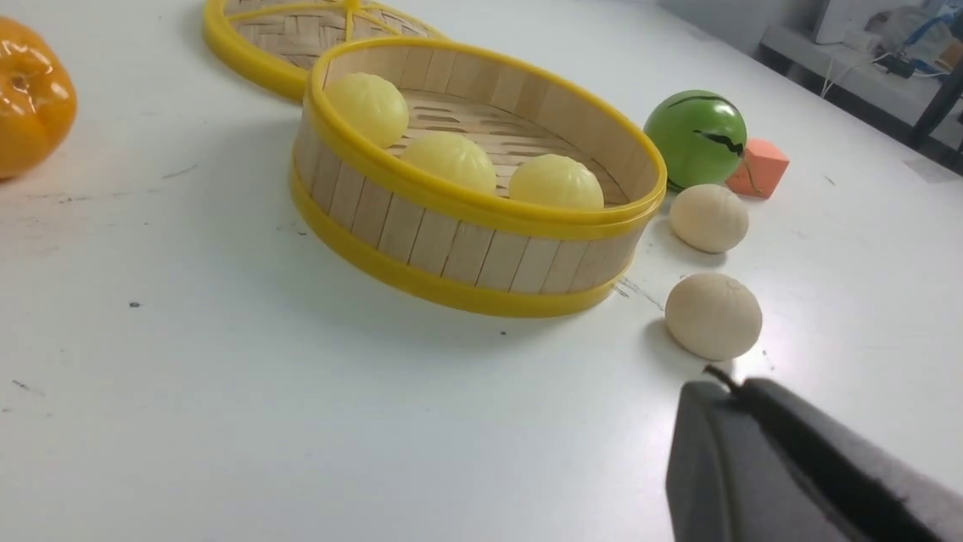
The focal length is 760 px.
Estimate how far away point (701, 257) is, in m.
0.520
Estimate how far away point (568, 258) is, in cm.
39.9
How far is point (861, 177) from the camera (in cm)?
74.4
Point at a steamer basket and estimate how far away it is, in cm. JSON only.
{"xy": [488, 254], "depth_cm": 38.7}
